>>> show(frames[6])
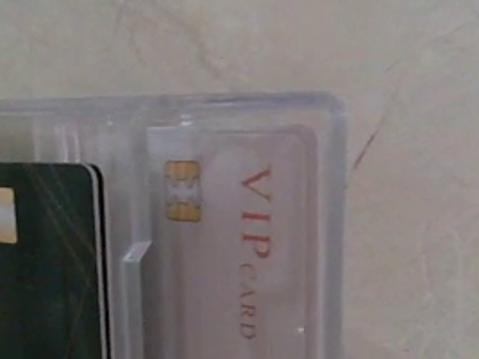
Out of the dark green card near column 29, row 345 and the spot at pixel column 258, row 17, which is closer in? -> the dark green card near column 29, row 345
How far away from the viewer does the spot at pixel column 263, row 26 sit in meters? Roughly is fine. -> about 0.17 metres
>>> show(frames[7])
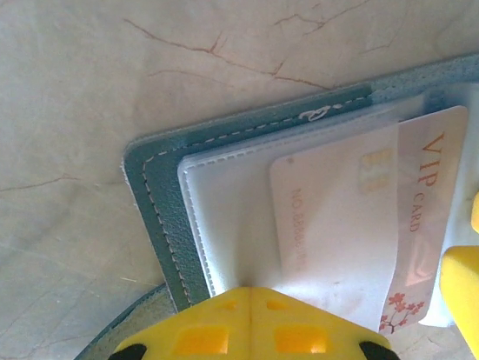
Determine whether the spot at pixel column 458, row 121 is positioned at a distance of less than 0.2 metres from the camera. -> yes
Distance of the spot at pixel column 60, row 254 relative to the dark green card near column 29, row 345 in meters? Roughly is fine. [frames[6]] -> about 0.02 metres
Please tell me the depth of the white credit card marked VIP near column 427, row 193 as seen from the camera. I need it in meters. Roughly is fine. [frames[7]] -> about 0.09 metres
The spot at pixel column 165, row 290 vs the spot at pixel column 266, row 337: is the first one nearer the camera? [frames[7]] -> no
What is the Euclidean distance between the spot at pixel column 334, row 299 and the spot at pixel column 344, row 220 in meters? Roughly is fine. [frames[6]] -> about 0.02 metres
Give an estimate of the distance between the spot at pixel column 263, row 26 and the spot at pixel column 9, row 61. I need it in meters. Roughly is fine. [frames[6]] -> about 0.06 metres
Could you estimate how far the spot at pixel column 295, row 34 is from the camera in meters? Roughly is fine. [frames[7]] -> about 0.07 metres
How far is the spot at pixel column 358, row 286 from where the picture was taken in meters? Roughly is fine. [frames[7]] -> about 0.10 metres
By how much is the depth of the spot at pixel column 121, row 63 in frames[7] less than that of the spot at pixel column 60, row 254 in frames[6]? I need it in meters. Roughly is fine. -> 0.06 metres
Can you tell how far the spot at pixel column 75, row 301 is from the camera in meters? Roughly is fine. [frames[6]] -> about 0.13 metres
